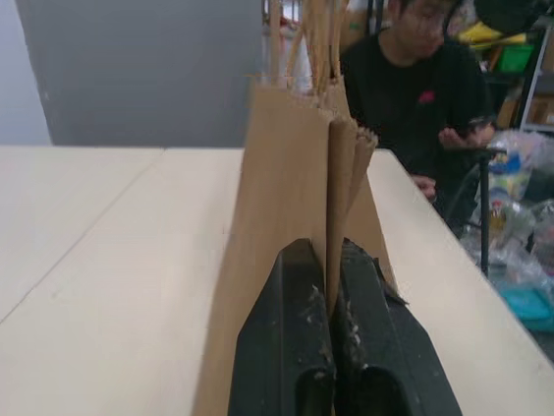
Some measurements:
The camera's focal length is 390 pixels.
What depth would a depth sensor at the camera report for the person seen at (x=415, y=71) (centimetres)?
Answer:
about 95.6 cm
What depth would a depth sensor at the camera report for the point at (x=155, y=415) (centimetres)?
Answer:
about 21.7 cm
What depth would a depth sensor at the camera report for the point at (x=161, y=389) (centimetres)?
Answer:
about 23.3 cm
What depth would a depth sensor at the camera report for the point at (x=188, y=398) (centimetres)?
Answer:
about 22.7 cm
